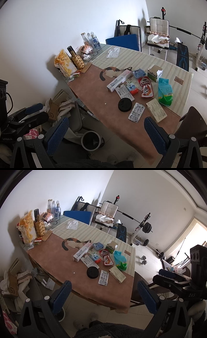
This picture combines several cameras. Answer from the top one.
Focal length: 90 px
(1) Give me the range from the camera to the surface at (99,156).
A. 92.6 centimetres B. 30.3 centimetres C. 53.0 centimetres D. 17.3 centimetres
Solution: A. 92.6 centimetres
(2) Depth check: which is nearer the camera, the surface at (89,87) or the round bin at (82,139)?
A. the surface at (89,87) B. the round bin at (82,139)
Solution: A. the surface at (89,87)
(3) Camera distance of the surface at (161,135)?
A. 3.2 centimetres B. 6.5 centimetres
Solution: B. 6.5 centimetres
